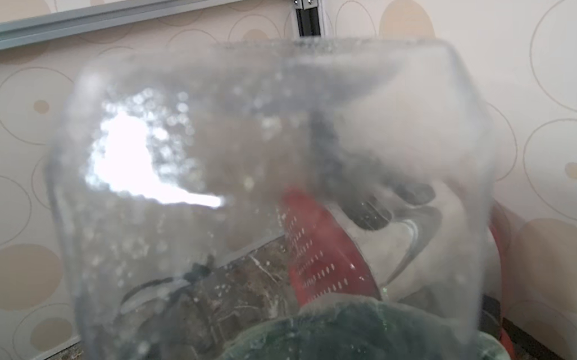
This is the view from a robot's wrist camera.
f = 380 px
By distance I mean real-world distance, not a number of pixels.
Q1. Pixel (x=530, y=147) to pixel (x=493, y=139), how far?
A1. 4.3 cm.

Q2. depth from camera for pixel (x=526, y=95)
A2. 39.0 cm.

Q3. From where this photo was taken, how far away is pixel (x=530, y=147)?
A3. 40.9 cm.

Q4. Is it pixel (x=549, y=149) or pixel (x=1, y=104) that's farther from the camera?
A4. Pixel (x=1, y=104).

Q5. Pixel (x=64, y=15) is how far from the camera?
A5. 48.2 cm.

